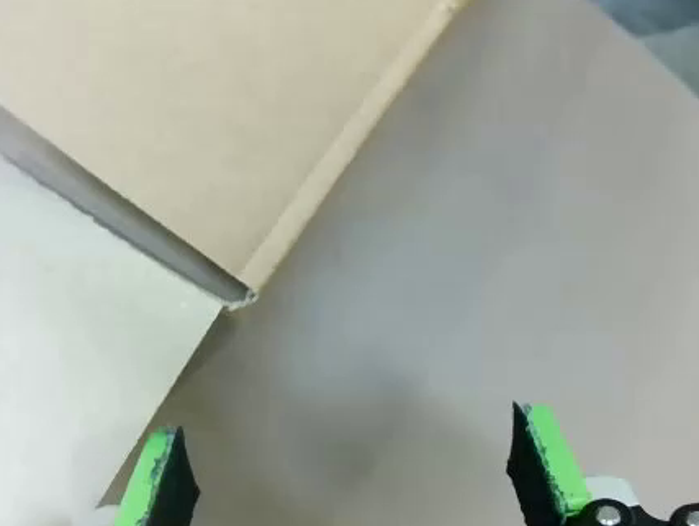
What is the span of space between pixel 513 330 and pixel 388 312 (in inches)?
1.94

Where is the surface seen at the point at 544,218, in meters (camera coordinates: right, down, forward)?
(0.079, -0.018, 0.234)

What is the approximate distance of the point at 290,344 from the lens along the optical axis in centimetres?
21.9

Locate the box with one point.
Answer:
[195,53]

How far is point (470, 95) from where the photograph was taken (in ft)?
0.79

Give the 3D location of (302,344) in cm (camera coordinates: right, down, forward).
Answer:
(-1.8, 3.0, 22.0)

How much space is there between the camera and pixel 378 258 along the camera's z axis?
228mm

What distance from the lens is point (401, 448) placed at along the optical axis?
0.21m

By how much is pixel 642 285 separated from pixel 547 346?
5.1 cm

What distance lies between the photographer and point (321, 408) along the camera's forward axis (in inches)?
8.47

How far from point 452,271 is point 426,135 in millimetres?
56

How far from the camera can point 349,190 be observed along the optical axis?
0.761 ft

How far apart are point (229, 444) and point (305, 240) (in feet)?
0.27

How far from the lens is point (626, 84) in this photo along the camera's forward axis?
24.8 cm

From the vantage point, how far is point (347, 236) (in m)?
0.23
